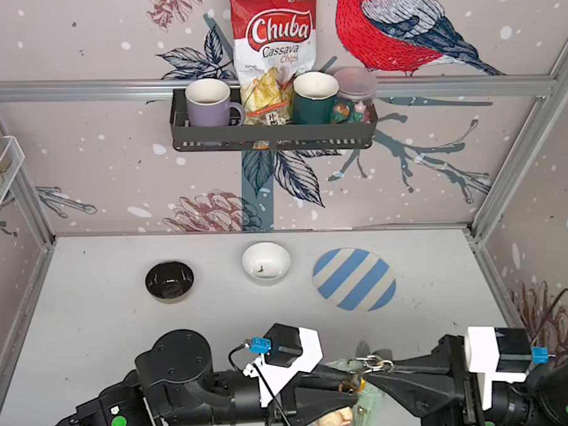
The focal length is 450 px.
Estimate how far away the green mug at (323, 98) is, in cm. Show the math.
Edges: (323, 71), (323, 124)
True size: about 9.8 cm
Size in the image = 124 - 71 = 53 px
Depth = focal length * true size / size in the image = 450 * 9.8 / 53 = 83.2 cm
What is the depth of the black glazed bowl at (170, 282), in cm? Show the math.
Edges: (145, 282), (194, 282)
True size: about 11.5 cm
Size in the image = 194 - 145 = 49 px
Depth = focal length * true size / size in the image = 450 * 11.5 / 49 = 105.6 cm
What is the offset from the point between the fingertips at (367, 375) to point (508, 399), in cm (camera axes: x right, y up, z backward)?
13.5, -1.9, 1.9
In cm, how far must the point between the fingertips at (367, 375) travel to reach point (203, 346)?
17.4
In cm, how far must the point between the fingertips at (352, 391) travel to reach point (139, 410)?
23.1
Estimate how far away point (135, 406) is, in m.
0.470
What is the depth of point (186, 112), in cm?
86.0
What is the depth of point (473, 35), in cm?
89.9
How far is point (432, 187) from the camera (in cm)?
121.3
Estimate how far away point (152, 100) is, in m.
1.014
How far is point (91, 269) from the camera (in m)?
1.179
